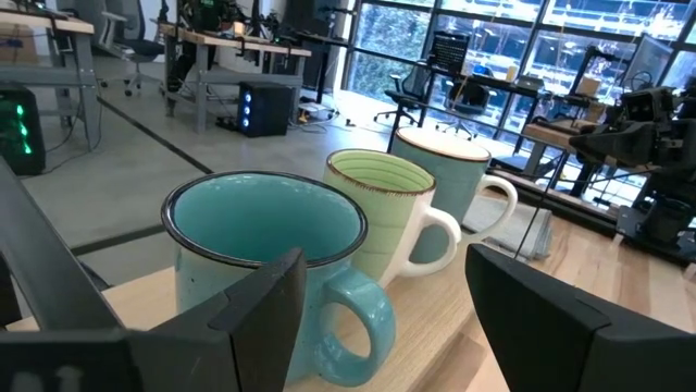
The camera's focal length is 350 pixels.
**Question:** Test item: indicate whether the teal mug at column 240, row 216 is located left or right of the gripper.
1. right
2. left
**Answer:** 2

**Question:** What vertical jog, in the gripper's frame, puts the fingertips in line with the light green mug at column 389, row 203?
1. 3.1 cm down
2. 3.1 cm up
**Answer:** 1

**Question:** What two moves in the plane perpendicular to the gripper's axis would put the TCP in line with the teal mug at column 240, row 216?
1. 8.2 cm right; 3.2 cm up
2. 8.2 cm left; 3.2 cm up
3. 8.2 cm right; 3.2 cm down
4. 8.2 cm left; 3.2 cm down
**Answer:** 4

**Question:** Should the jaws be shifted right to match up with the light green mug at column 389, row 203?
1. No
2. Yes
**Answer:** 2

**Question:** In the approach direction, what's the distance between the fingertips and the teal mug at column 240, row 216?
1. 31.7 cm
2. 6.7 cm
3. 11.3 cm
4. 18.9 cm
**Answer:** 3

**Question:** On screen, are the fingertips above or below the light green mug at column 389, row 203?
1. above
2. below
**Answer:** 2

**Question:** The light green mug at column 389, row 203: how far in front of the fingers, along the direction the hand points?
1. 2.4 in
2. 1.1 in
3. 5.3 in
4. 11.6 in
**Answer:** 3

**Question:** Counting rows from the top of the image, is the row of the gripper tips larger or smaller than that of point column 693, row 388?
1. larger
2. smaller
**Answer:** 2

